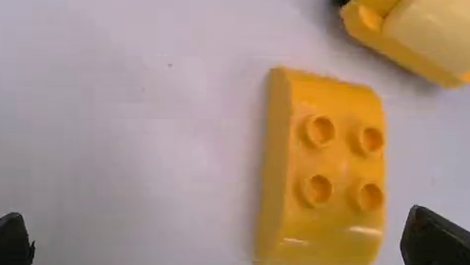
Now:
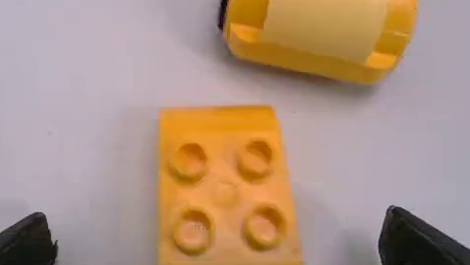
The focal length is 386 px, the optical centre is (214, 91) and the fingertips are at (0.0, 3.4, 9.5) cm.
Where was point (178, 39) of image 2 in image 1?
out of view
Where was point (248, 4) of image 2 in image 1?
out of view
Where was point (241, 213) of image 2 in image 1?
[350, 182]
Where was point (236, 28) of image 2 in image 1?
[364, 11]
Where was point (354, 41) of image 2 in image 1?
[463, 58]
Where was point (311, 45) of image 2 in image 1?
[424, 48]
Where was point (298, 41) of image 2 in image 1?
[415, 42]
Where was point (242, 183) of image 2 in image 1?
[352, 157]
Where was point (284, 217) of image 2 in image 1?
[381, 193]
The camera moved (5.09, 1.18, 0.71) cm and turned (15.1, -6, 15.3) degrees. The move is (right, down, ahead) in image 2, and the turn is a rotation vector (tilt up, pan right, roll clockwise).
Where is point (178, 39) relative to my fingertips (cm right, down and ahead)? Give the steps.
Match in image 1: out of view, so can't triangulate
Depth by eye: about 14.0 cm
Right of the camera = (x - centre x) * depth / focal length = (178 - 214) * 14.0 / 386 = -1.3 cm
Down from the camera = (y - centre y) * depth / focal length = (39 - 91) * 14.0 / 386 = -1.9 cm
Offset = (right, down, depth) - fingertips = (-1.3, -1.9, 14.0) - (0.0, 3.4, 9.5) = (-1.3, -5.3, 4.5) cm
Between the fingers? no
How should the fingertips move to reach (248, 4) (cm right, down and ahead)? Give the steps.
Match in image 1: out of view, so can't triangulate
Depth by eye: about 11.4 cm
Right of the camera = (x - centre x) * depth / focal length = (248 - 214) * 11.4 / 386 = 1.0 cm
Down from the camera = (y - centre y) * depth / focal length = (4 - 91) * 11.4 / 386 = -2.6 cm
Offset = (right, down, depth) - fingertips = (1.0, -2.6, 11.4) - (0.0, 3.4, 9.5) = (1.0, -6.0, 1.9) cm
Between the fingers? no
